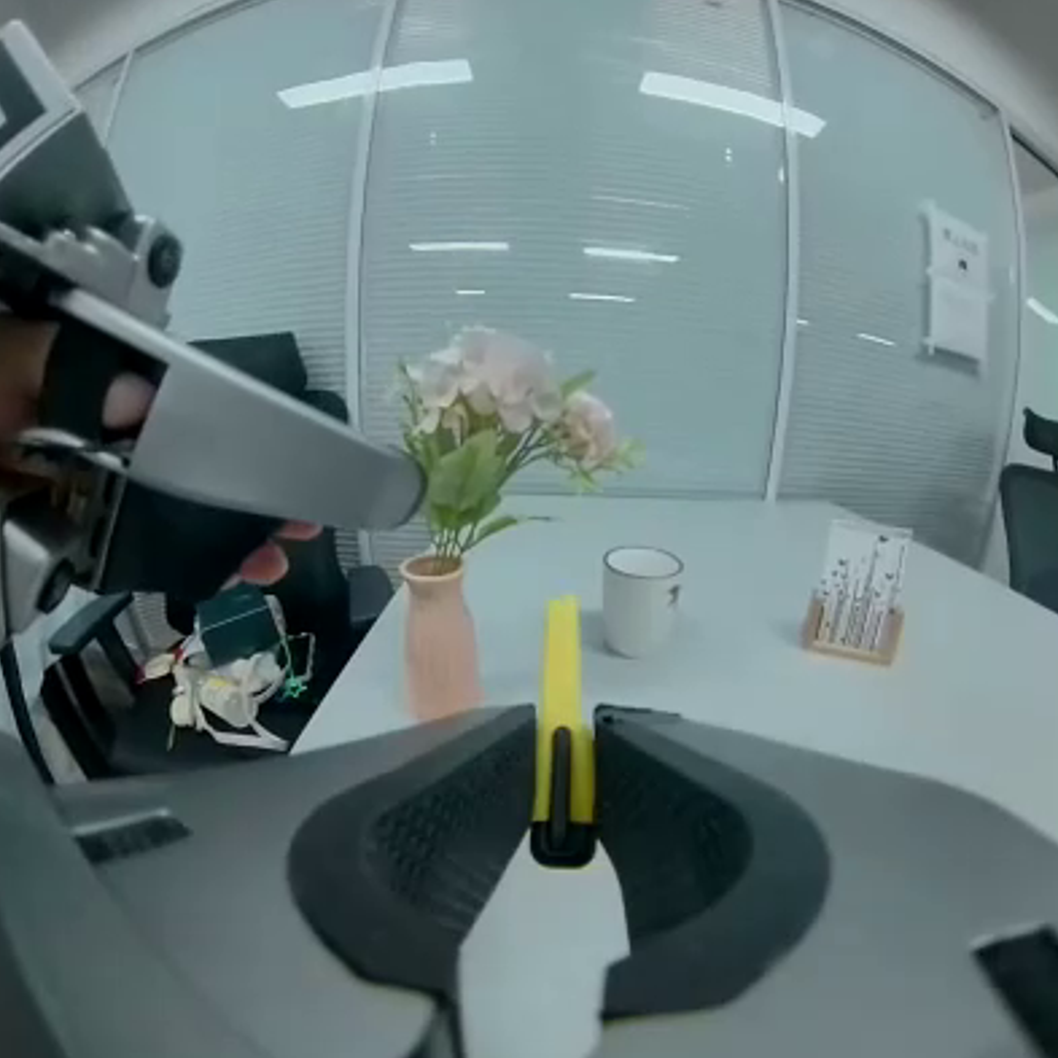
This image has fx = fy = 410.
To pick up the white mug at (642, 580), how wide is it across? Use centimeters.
roughly 6.9 centimeters
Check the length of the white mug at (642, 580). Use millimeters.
roughly 111 millimeters
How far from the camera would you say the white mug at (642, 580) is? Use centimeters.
roughly 35.8 centimeters
